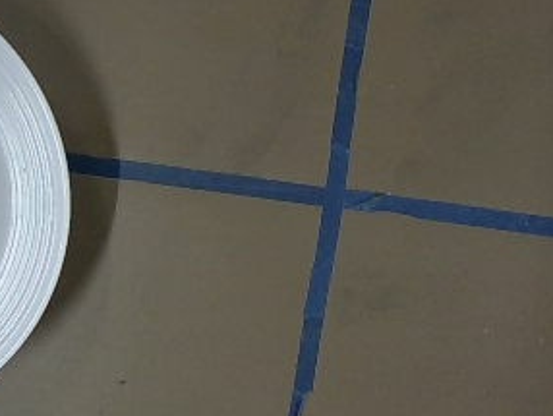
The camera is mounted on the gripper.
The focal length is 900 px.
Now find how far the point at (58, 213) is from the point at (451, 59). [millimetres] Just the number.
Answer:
208
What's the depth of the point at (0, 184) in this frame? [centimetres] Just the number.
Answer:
43
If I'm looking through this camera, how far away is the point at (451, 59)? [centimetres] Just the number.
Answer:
45
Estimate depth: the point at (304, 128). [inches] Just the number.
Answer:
18
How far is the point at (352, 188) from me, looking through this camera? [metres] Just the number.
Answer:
0.46
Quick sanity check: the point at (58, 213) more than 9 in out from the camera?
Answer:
yes
